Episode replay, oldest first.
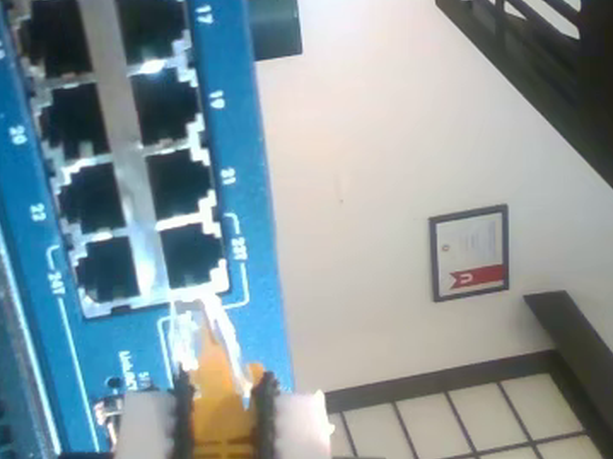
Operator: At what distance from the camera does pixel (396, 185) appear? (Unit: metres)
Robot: About 4.20 m.
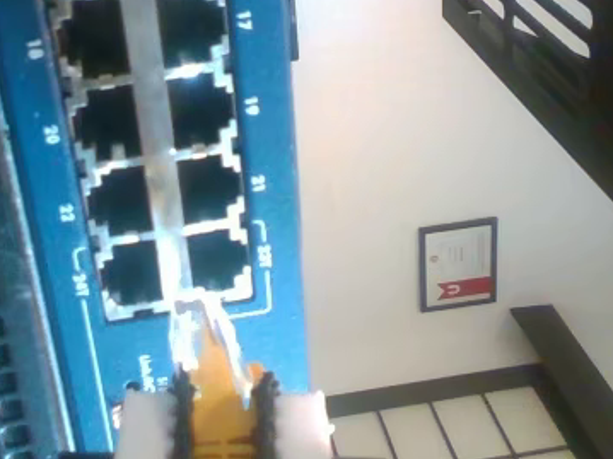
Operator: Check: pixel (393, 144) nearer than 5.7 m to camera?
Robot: Yes.
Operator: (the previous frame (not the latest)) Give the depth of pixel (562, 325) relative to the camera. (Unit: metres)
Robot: About 4.73 m.
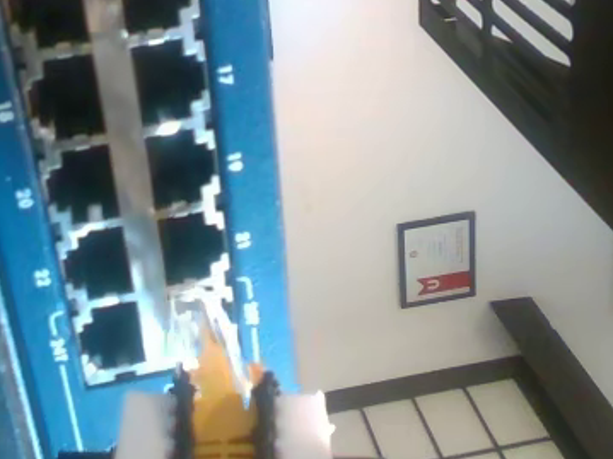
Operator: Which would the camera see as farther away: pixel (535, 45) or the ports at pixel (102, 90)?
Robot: Pixel (535, 45).
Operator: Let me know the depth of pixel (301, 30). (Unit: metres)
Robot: About 3.76 m.
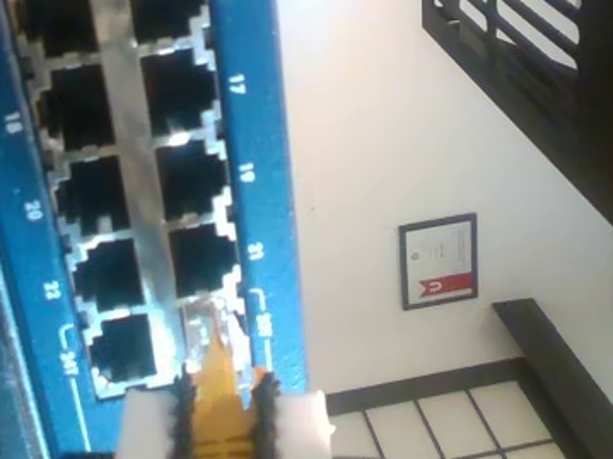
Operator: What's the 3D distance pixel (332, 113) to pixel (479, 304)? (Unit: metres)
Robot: About 1.29 m.
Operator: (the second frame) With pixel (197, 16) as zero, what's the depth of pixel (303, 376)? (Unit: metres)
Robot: About 0.04 m.
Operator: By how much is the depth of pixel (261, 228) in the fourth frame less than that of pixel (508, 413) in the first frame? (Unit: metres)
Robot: 4.06 m.
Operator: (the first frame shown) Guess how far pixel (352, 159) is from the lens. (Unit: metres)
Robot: About 4.08 m.
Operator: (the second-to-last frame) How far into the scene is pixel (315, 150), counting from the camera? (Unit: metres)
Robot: About 4.06 m.
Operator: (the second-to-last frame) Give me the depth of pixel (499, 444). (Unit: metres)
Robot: About 4.08 m.
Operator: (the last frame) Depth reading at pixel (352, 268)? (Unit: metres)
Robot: About 4.43 m.
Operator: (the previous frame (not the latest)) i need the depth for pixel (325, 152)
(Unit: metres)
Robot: About 4.07 m.
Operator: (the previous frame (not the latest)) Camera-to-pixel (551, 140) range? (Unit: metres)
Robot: About 0.45 m.
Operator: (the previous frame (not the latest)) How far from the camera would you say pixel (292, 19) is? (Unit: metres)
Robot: About 3.69 m.
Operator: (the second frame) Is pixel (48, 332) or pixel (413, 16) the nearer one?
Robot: Pixel (48, 332).
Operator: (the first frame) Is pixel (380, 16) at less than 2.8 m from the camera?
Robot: No.
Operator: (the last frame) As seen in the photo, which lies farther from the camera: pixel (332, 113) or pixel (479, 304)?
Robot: Pixel (479, 304).
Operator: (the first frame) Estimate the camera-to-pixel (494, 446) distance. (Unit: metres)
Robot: About 4.05 m.
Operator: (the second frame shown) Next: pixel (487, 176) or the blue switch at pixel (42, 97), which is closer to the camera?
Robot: The blue switch at pixel (42, 97).
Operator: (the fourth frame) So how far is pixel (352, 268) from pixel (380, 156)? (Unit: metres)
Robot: About 0.55 m.
